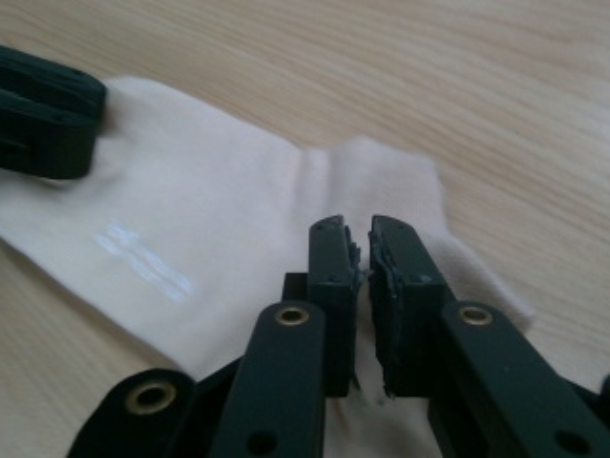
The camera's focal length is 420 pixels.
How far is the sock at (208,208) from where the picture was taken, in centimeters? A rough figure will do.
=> 14 centimeters
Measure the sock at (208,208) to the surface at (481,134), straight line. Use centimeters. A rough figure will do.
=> 10 centimeters
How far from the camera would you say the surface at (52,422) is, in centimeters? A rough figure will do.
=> 12 centimeters
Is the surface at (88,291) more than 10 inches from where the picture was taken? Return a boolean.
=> False
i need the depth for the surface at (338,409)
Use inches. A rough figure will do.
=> 3 inches
